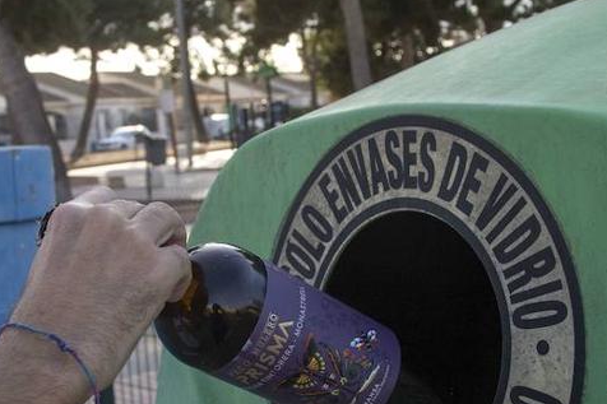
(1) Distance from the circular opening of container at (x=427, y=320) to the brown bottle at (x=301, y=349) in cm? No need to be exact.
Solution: 20 centimeters
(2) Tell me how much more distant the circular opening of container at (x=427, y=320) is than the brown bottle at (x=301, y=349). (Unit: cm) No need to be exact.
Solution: 17 centimeters
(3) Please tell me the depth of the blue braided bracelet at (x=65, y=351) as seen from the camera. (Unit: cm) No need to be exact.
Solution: 95 centimeters
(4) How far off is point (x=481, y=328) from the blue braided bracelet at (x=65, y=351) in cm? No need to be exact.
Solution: 37 centimeters
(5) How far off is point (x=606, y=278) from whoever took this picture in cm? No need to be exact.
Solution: 93 centimeters
